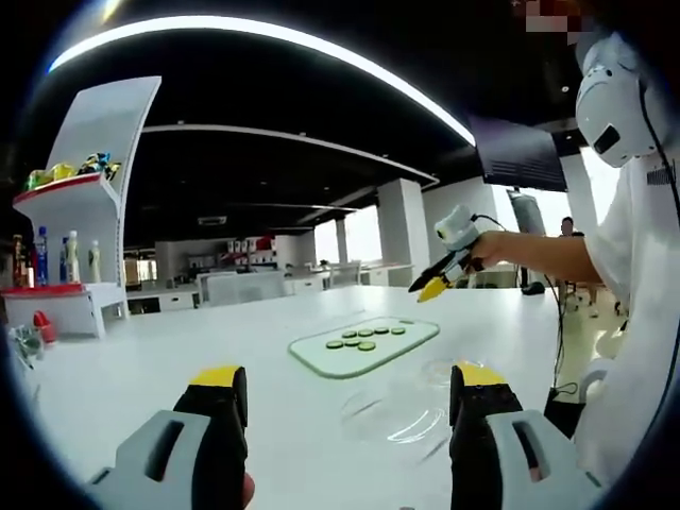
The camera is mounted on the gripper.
[request] In this picture, how far from the camera is the point at (336, 153)?
A: 12380 millimetres
B: 3475 millimetres
C: 23366 millimetres
D: 6559 millimetres
[reply] B
[request] Give me the range from the camera to the point at (488, 121).
A: 1400 millimetres
B: 740 millimetres
[reply] B
[request] distance camera the petri dish at (395, 410)
A: 406 millimetres
B: 198 millimetres
C: 138 millimetres
D: 283 millimetres
[reply] B
[request] From the camera, how far is the point at (335, 360)?
A: 337 millimetres
B: 190 millimetres
C: 107 millimetres
D: 60 millimetres
[reply] A
[request] Measure how far the petri dish at (395, 410) and the point at (340, 68) are from each other.
A: 2623 millimetres
B: 4929 millimetres
[reply] A
